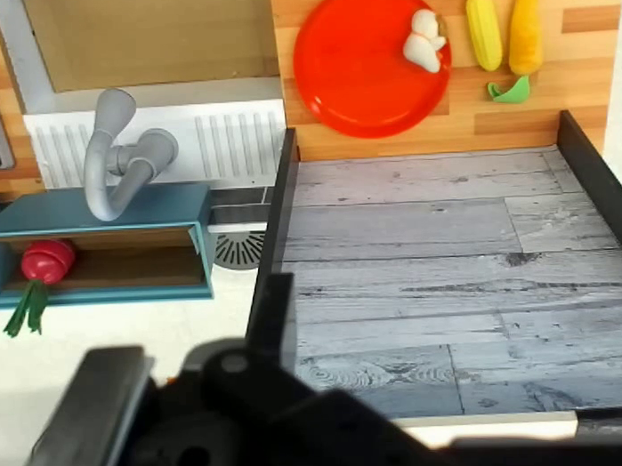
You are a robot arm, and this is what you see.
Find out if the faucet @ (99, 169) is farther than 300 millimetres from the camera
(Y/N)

Y

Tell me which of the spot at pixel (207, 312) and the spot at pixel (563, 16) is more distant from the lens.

spot at pixel (207, 312)

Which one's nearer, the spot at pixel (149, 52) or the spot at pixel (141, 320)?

spot at pixel (149, 52)

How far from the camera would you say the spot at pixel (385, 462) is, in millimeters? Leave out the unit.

83

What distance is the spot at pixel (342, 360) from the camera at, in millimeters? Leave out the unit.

494

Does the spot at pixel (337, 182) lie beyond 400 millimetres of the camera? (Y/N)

Y

